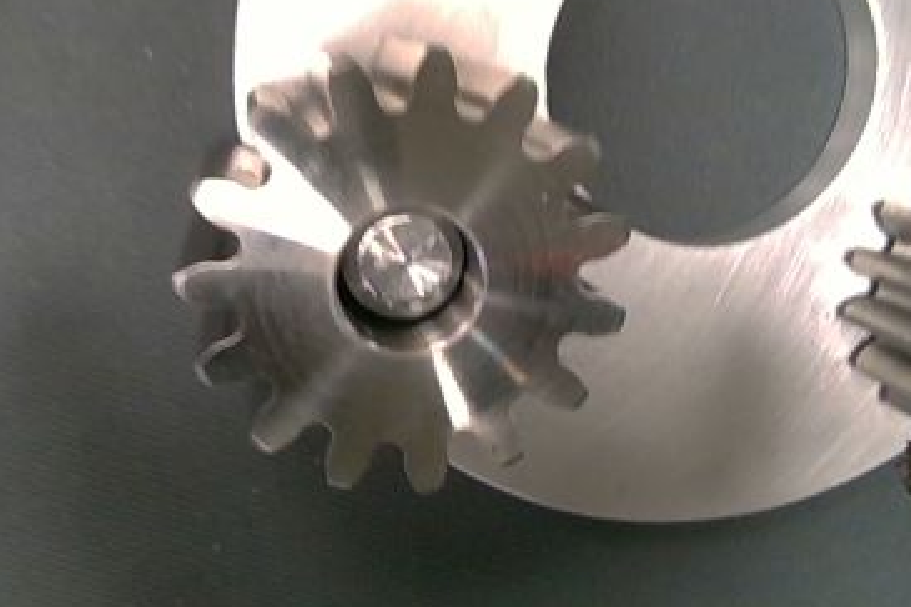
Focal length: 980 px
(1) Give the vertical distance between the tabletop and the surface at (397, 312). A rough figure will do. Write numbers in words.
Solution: four centimetres
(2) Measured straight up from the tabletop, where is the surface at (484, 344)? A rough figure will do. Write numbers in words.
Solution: four centimetres
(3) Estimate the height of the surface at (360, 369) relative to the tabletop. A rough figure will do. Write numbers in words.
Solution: four centimetres
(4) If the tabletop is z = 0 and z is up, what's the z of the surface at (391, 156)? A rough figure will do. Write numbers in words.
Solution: four centimetres
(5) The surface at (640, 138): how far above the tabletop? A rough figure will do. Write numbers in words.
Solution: zero centimetres
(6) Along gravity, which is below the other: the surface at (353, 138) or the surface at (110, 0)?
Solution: the surface at (110, 0)
